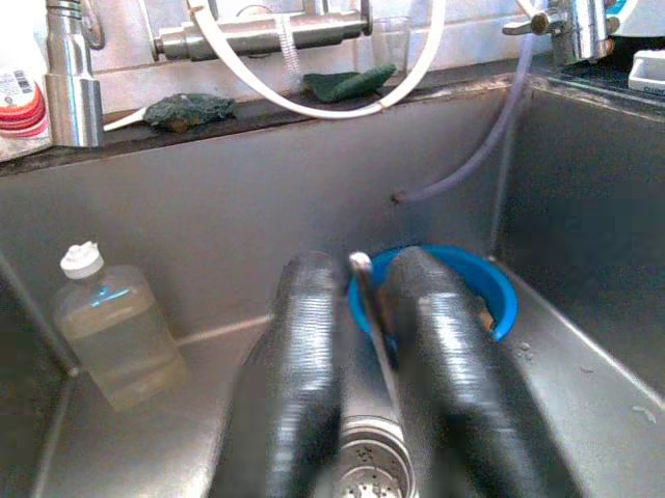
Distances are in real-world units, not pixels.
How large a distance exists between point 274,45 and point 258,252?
189mm

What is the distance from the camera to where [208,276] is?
0.407m

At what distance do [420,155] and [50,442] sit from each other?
42.6 centimetres

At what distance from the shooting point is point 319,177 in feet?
1.295

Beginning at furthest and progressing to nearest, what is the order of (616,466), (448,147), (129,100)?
(448,147) → (129,100) → (616,466)

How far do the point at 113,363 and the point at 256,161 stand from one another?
21.8 cm

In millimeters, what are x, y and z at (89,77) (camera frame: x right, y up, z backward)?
(-117, 81, -195)

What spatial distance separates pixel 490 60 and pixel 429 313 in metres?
0.458

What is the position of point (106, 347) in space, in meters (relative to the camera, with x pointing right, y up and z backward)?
(-0.193, -0.085, -0.344)

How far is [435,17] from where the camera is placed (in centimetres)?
39.0

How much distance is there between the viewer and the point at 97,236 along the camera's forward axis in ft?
1.164

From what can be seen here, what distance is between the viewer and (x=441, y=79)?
0.415 meters

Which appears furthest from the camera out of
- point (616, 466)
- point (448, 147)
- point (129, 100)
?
point (448, 147)

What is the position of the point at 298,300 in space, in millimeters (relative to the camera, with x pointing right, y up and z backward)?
(-7, -10, -73)

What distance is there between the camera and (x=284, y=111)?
1.189ft

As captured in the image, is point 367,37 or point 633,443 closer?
point 633,443

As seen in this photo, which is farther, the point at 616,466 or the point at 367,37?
the point at 367,37

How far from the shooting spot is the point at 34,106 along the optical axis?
32.3cm

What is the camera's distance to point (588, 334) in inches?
15.51

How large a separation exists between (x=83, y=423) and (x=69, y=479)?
0.050m

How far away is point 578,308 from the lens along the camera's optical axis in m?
0.399

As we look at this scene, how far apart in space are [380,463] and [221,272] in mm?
226

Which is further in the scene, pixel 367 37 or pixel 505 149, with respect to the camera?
pixel 505 149
